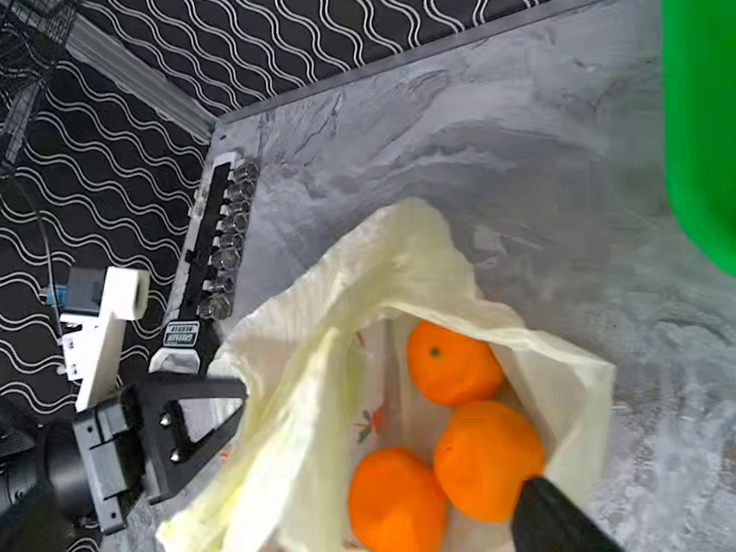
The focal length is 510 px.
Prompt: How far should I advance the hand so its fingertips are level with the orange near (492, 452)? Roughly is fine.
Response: 18 cm.

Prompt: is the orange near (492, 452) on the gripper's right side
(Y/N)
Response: Y.

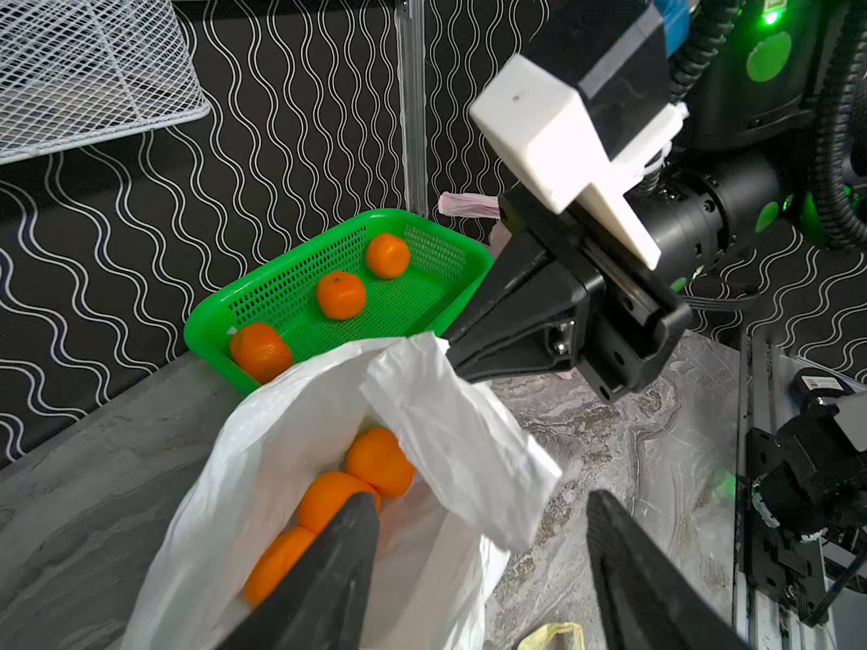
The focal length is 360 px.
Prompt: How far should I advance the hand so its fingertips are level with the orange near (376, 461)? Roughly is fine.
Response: 19 cm.

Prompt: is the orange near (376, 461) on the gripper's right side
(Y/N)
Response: N.

